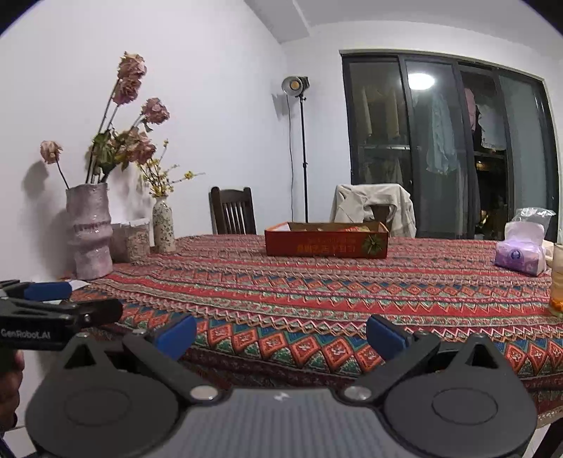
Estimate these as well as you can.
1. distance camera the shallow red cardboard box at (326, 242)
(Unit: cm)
About 66.0 centimeters.
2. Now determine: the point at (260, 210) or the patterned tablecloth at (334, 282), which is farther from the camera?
The point at (260, 210).
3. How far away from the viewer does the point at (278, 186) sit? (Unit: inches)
About 78.9 inches.
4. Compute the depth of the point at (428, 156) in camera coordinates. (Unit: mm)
About 2180 millimeters.
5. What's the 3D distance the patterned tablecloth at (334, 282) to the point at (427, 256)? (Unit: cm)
About 32.6 centimeters.
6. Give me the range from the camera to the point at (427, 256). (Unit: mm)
About 622 millimeters.
